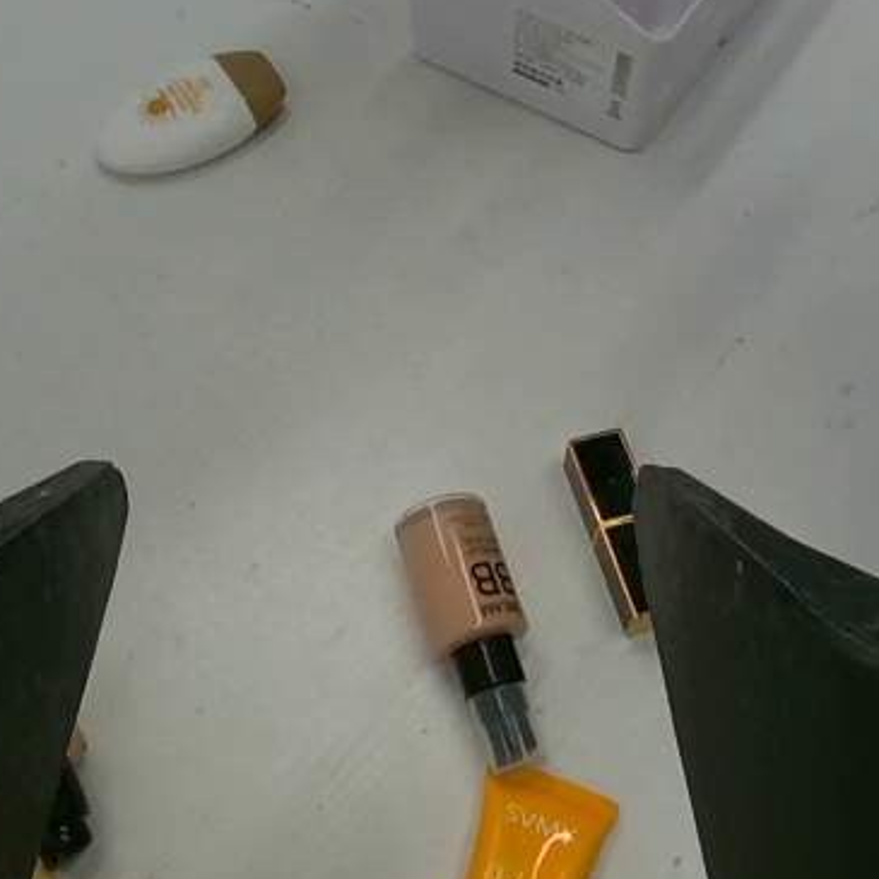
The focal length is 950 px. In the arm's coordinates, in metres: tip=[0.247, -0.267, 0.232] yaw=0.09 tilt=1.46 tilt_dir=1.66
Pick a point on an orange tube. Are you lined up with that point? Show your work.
Orange tube: pixel (547, 827)
Spot straight below the gripper: (413, 767)
Error right in the image ≈ 0.044 m
Error up in the image ≈ -0.022 m
Image right, in the arm's axes = (cos(yaw), sin(yaw)) = (cos(0.09), sin(0.09)) = (0.996, 0.090)
Image up, in the arm's axes = (-sin(yaw), cos(yaw)) = (-0.090, 0.996)
Move = error right × image right + error up × image up = 0.044 × (0.996, 0.090) + (-0.022) × (-0.090, 0.996) = (0.046, -0.018) m
New position = tip + move = (0.247, -0.267) + (0.046, -0.018) = (0.293, -0.285) m
Length of the move = √(0.046² + (-0.018)²) = 0.049 m
Lined up (within 0.02 m)? 0.049 ≥ 0.02, so no
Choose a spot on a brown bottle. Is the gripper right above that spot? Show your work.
Brown bottle: pixel (451, 550)
Spot straight below the gripper: (413, 767)
Error right in the image ≈ 0.014 m
Error up in the image ≈ 0.066 m
Image right, in the arm's axes = (cos(yaw), sin(yaw)) = (cos(0.09), sin(0.09)) = (0.996, 0.090)
Image up, in the arm's axes = (-sin(yaw), cos(yaw)) = (-0.090, 0.996)
Move = error right × image right + error up × image up = 0.014 × (0.996, 0.090) + 0.066 × (-0.090, 0.996) = (0.008, 0.067) m
New position = tip + move = (0.247, -0.267) + (0.008, 0.067) = (0.255, -0.200) m
Length of the move = √(0.008² + 0.067²) = 0.067 m
Lined up (within 0.02 m)? 0.067 ≥ 0.02, so no
